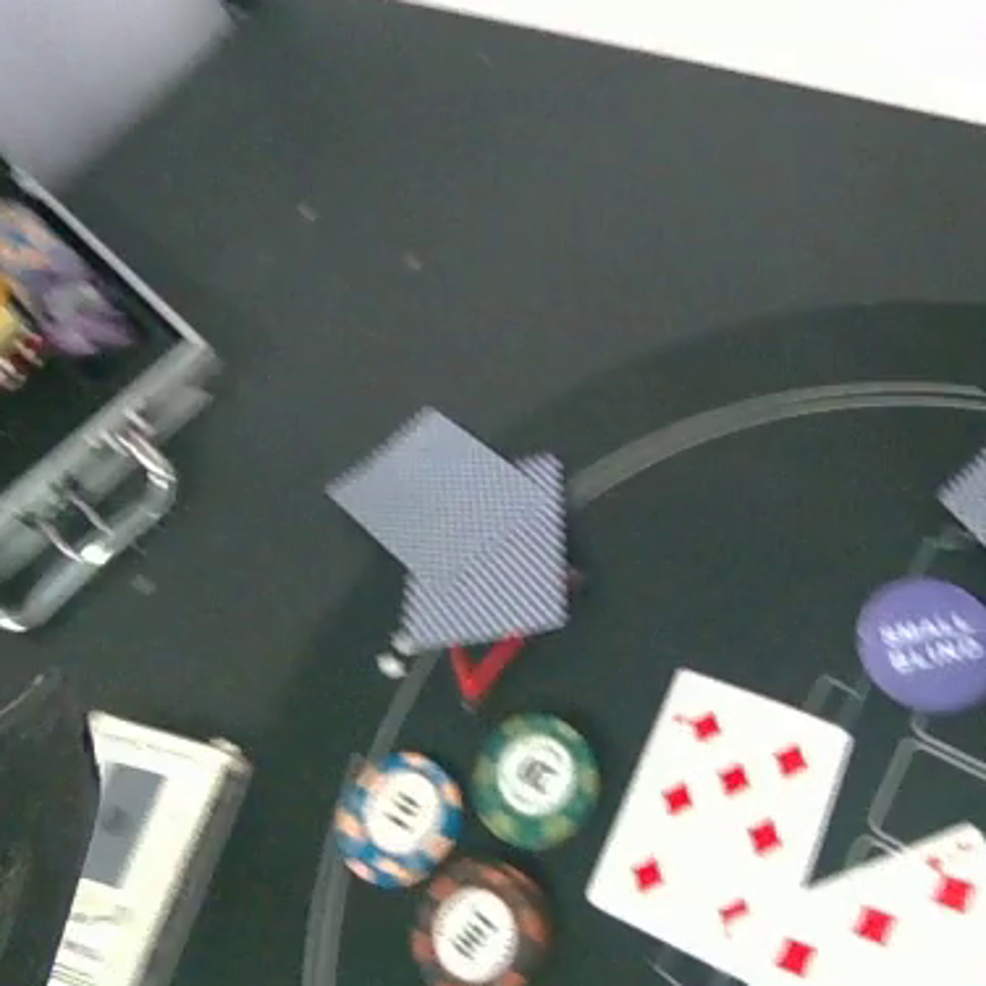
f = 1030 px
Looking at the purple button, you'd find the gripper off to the left in this shot.
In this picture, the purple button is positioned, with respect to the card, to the right.
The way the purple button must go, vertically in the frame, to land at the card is down.
